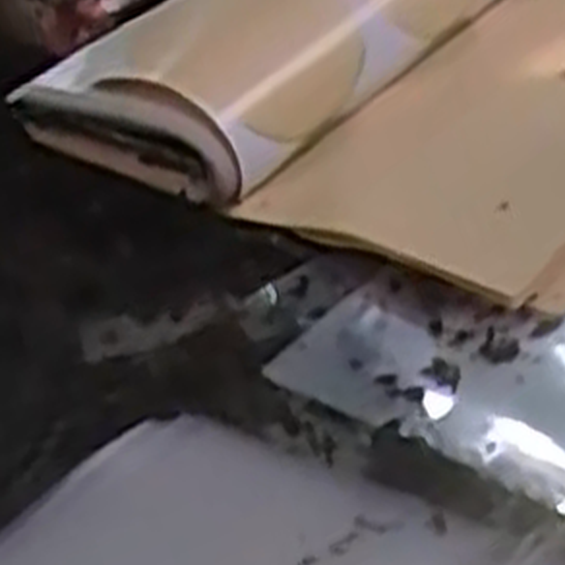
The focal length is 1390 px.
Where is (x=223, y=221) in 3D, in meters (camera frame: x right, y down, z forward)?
(-0.033, -0.035, 0.804)

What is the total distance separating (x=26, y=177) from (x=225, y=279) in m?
0.167

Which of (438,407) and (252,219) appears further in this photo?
(252,219)

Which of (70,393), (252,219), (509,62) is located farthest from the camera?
(509,62)

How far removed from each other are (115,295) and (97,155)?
139 millimetres

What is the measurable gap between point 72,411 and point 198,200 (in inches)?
7.83

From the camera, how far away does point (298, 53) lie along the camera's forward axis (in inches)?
34.17

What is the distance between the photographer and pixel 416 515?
622 mm

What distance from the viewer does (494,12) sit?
0.967 m

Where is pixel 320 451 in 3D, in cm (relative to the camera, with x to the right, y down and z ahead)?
(1.8, 8.2, 67.1)

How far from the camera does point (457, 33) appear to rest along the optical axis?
949mm

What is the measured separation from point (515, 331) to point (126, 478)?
0.219 meters

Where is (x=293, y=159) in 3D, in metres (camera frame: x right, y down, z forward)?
(0.007, -0.074, 0.841)

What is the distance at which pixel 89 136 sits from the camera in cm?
85.5

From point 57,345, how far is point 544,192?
30.4 centimetres

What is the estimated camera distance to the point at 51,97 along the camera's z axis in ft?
2.800

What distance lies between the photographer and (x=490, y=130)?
87.0 centimetres

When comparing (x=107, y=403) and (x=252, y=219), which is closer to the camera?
(x=107, y=403)

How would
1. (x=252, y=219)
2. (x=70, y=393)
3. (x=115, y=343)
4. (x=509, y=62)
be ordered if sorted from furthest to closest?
(x=509, y=62) → (x=252, y=219) → (x=115, y=343) → (x=70, y=393)

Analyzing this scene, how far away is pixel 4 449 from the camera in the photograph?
632 millimetres

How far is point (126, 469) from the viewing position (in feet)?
2.149

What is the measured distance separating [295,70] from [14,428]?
0.323 meters

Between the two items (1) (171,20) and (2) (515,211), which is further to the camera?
(1) (171,20)
